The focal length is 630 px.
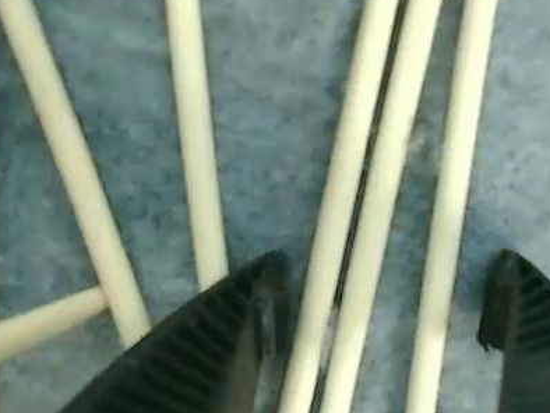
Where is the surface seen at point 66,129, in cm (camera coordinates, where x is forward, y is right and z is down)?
(10.9, -3.5, -1.3)

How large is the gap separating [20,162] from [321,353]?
63mm

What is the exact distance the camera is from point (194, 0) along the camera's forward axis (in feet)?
0.344

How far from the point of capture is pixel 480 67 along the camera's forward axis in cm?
10.4

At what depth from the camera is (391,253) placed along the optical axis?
0.113 meters

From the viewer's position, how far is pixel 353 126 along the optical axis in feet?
0.349

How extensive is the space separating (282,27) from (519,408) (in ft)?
0.227

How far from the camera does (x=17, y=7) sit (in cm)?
10.6

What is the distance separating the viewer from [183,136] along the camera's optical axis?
10.9cm

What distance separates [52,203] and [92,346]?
0.088ft

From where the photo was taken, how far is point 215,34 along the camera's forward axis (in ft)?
0.350

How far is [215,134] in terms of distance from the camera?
4.33 inches

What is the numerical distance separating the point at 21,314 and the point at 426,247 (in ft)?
0.238

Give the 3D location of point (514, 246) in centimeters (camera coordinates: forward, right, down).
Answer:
(11.2, 4.4, 0.7)

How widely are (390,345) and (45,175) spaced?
0.068 metres

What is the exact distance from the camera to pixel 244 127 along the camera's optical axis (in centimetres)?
11.0

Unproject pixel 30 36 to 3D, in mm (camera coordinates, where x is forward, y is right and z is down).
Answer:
(106, -40, -28)

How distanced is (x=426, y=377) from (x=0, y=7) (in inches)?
3.79
